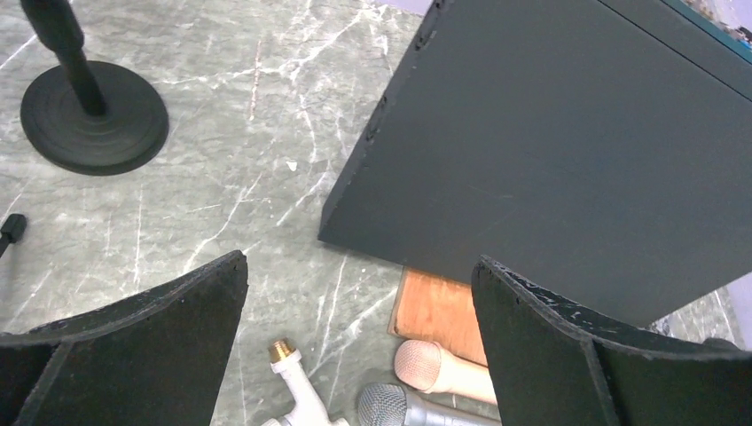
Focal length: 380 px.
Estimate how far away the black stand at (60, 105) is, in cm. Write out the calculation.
Real size ≈ 9.1 cm
Edges: (28, 137), (103, 63)
Size in pixels = √((103 - 28)² + (137 - 63)²) = 105 px
Depth = focal length × real size / size in pixels = 380 × 9.1 / 105 = 32.9 cm
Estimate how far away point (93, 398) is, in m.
0.07
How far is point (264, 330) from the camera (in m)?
0.35
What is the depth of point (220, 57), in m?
0.42
